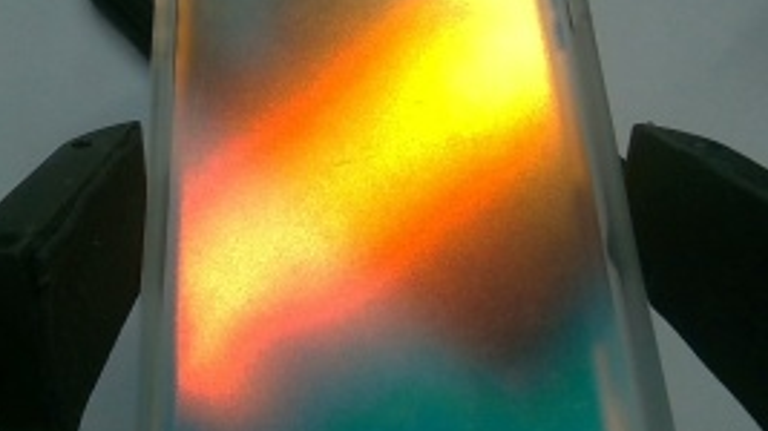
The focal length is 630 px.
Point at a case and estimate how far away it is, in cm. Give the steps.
Location: (386, 196)
Opposite edges: (151, 152), (614, 152)
Size in pixels = 614 - 151 = 463 px
Actual size ≈ 6.7 cm
Distance from the camera = focal length × actual size / size in pixels = 630 × 6.7 / 463 = 9.1 cm
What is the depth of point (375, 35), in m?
0.095
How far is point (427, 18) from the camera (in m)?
0.095
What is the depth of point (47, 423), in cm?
7.0
